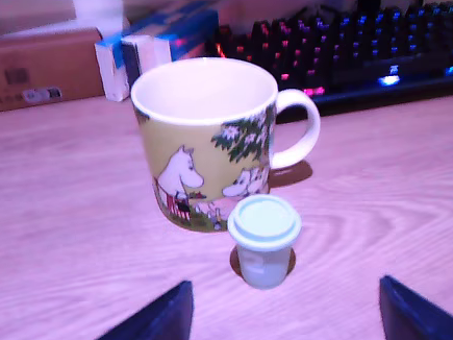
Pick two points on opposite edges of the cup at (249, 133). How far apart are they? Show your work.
Physical span ≈ 10.6 cm
Edges: (147, 158), (319, 117)
Apparent span = √((319 - 147)² + (158 - 117)²) = 177 px
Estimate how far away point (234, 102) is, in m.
0.303
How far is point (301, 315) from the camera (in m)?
0.235
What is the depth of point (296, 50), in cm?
41.7
